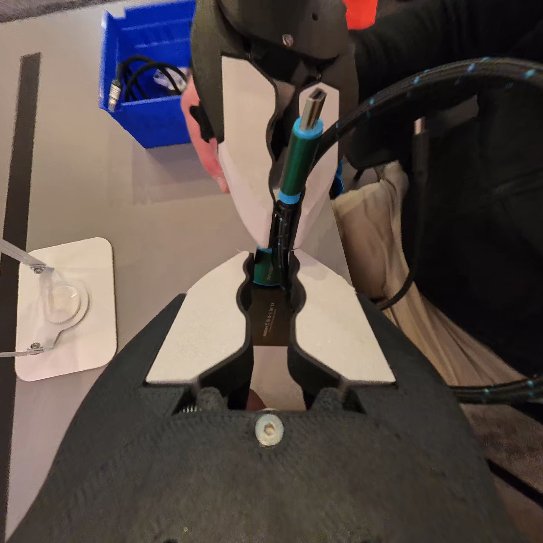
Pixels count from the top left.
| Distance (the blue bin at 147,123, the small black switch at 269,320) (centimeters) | 43.9 |
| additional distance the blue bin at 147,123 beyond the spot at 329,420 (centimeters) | 34.7 |
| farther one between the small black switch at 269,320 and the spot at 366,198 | spot at 366,198 |
